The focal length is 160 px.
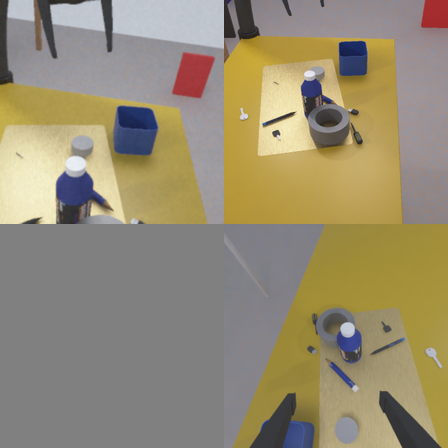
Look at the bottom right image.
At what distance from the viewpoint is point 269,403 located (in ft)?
1.425

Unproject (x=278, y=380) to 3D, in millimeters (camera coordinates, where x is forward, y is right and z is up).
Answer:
(462, -169, -130)

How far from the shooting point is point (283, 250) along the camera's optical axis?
7.620 feet

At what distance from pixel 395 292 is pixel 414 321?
0.418 feet

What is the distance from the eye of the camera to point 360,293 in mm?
572

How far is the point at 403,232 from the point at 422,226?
8.2 cm

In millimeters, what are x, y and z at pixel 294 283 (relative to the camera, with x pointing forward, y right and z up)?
(1956, -511, 642)

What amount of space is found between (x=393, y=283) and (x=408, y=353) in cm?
26.3

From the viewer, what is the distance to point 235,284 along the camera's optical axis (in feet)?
6.959

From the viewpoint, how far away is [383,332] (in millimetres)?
486

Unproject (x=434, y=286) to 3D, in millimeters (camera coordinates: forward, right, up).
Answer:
(539, 328, 165)

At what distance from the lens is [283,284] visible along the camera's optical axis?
198.2 cm

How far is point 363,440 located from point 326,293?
470 mm

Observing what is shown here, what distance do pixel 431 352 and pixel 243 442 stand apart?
0.544m

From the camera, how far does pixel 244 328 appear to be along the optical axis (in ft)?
5.709

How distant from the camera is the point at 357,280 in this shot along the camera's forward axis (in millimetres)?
604

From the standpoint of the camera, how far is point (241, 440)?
40.1 cm
